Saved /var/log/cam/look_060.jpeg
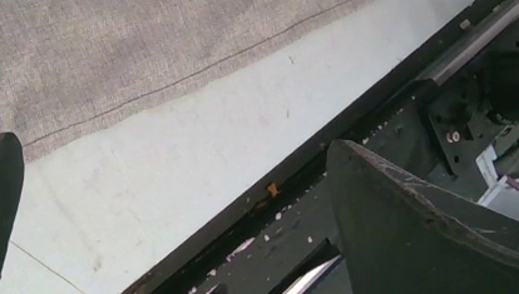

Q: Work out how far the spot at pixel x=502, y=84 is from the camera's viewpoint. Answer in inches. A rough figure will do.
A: 19 inches.
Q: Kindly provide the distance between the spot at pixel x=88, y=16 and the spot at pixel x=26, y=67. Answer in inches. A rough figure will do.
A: Around 2 inches, point to point.
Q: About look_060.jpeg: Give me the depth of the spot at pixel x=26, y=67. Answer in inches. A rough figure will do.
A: That's 11 inches.
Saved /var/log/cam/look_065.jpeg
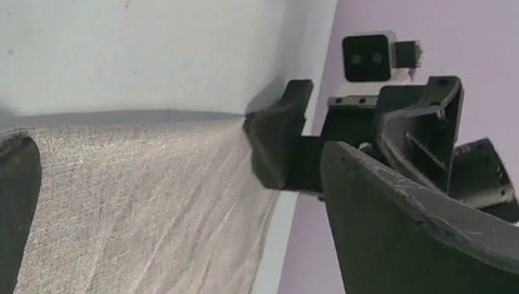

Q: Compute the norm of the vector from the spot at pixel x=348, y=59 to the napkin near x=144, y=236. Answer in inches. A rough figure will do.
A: It's about 11 inches.
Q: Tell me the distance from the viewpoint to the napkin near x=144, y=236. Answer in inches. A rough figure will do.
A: It's 10 inches away.
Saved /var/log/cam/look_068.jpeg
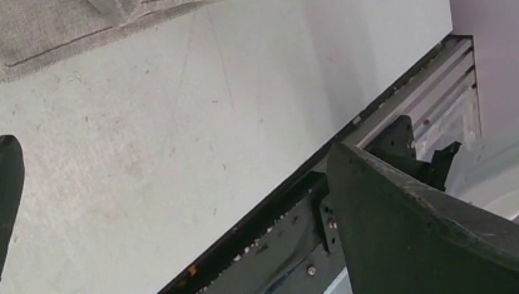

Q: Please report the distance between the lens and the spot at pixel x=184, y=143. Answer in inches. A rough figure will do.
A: Its depth is about 17 inches.
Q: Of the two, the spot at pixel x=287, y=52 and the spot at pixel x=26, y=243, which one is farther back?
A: The spot at pixel x=287, y=52 sits farther back.
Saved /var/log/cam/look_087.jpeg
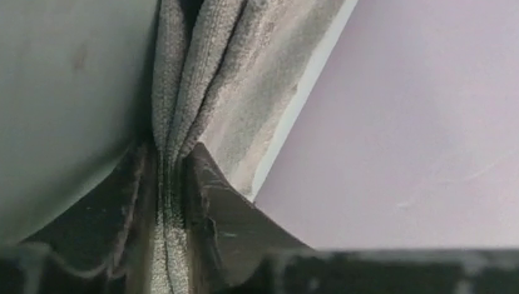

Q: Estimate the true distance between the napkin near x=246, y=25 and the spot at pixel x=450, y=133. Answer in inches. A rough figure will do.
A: 22 inches
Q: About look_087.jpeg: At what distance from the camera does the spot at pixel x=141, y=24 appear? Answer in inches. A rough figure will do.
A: Estimated at 4 inches.
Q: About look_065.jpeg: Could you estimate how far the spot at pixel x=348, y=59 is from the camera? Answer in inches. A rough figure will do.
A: It's about 18 inches away.
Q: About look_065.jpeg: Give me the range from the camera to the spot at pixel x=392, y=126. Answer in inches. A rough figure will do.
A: It's about 13 inches away.
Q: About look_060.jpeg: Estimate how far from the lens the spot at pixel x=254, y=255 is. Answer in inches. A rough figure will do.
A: 15 inches, roughly.
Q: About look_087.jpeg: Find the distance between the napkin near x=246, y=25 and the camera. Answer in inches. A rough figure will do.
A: Around 5 inches.
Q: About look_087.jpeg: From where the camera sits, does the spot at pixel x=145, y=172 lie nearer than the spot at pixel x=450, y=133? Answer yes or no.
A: Yes.
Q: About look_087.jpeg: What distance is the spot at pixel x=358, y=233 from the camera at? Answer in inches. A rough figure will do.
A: Somewhere near 29 inches.
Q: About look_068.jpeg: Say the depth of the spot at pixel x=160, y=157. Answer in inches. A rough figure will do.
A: 16 inches.
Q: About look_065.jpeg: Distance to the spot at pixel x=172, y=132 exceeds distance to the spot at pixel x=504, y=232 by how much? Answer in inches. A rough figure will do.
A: About 6 inches further away.
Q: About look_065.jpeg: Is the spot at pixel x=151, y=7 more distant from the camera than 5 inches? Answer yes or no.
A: Yes.
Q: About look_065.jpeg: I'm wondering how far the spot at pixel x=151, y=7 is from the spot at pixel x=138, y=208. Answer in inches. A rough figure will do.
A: Somewhere around 3 inches.
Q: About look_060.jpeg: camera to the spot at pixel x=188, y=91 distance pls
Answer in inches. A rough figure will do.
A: Approximately 14 inches.
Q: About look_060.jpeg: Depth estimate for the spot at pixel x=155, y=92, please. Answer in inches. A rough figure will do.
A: I'd estimate 13 inches.
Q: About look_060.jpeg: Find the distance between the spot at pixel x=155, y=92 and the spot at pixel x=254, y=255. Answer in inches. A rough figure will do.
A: About 5 inches.
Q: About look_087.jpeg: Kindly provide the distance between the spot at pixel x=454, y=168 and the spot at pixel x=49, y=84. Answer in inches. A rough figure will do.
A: It comes to 25 inches.
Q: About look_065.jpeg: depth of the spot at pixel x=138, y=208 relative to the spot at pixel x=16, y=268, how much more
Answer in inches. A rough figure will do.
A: 4 inches more distance.
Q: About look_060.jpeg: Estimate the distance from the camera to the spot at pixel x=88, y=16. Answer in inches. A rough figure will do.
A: The spot at pixel x=88, y=16 sits about 12 inches away.
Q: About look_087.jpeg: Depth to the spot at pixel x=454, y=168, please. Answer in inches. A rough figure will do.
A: 26 inches from the camera.
